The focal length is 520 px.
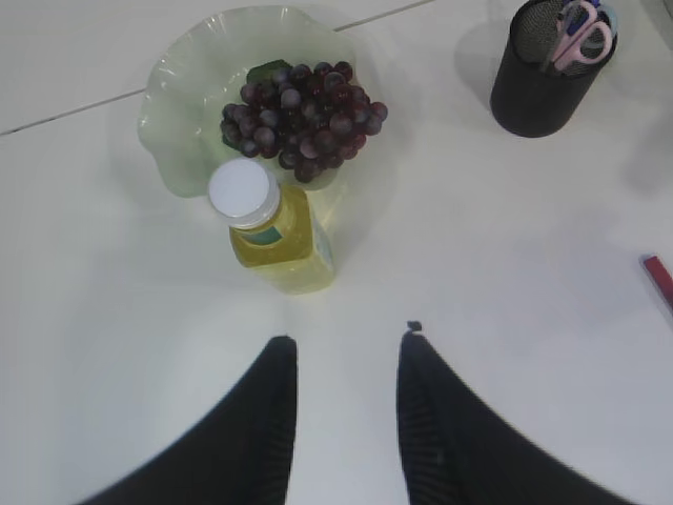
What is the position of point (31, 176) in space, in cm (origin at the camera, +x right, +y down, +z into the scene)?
(-33.5, -6.6, 57.1)

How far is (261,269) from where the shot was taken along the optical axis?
0.383 meters

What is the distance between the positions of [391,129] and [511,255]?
0.172 meters

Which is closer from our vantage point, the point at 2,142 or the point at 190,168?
the point at 190,168

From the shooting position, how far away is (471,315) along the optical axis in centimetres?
46.4

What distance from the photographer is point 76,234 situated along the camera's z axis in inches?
21.39

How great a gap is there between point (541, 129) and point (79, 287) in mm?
478

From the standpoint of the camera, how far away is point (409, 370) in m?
0.102

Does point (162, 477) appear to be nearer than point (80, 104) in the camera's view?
Yes

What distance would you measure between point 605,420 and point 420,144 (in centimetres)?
29.3

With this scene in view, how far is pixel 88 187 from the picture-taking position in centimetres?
55.7

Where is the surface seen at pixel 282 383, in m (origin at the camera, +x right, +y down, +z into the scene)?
(-0.010, 0.027, 0.094)

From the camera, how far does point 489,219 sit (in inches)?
19.20

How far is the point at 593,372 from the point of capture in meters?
0.437

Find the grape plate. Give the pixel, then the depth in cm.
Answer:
(172, 126), 52.8 cm

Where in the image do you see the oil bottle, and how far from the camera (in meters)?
[276,230], 0.341 meters

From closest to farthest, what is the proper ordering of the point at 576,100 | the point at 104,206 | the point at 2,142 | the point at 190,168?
1. the point at 576,100
2. the point at 190,168
3. the point at 104,206
4. the point at 2,142

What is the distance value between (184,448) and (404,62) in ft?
1.739

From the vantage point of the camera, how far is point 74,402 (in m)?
0.492
